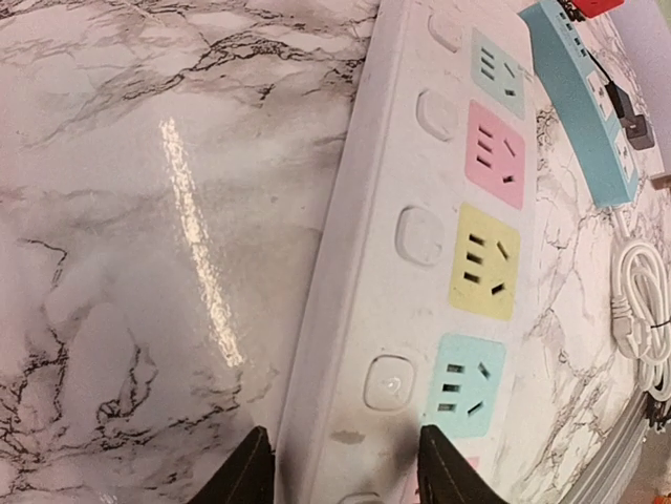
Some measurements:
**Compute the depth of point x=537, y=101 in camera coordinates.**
7.6 in.

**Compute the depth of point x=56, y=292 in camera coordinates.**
3.1 in.

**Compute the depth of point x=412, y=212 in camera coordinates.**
3.9 in.

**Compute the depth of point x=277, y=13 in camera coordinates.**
4.5 in.

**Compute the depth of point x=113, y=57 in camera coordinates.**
3.4 in.

